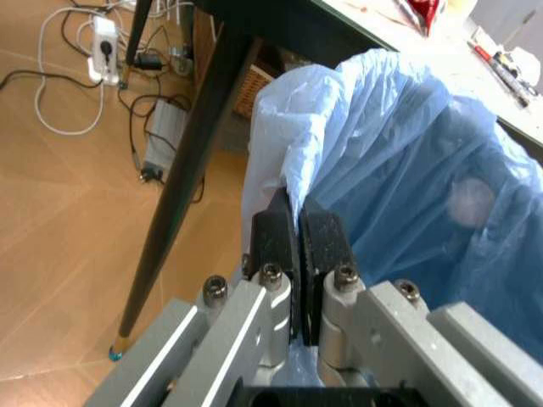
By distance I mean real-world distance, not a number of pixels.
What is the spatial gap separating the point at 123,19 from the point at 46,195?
0.771 meters

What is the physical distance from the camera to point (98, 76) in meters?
1.013

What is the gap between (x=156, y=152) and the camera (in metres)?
0.976

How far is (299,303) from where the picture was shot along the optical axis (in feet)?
0.333

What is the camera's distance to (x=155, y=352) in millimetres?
70

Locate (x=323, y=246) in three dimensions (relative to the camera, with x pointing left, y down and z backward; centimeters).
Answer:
(-2.0, 1.2, -10.5)

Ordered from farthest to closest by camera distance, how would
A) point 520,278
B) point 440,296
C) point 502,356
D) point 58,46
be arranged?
point 58,46 → point 440,296 → point 520,278 → point 502,356

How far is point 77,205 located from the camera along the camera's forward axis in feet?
2.637

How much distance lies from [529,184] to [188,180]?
14.72 inches

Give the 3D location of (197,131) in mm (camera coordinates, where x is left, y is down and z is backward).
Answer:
(98, -74, -370)

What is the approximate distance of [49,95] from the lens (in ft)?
2.972

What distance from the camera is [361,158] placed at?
0.200 meters

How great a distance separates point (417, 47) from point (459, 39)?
1.233ft

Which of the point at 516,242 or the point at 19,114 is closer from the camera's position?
the point at 516,242

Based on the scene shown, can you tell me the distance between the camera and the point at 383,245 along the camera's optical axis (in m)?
0.233

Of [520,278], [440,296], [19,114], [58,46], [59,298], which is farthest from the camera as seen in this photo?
[58,46]

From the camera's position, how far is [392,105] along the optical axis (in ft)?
0.622

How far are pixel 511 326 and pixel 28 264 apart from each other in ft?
3.028

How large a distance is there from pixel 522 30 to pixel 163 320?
2.111 metres

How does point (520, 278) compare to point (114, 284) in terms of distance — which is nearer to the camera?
point (520, 278)

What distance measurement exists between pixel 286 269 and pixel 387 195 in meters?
0.152

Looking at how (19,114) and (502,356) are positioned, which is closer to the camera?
(502,356)

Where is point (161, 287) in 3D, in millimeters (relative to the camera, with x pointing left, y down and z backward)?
(327, 187, -825)
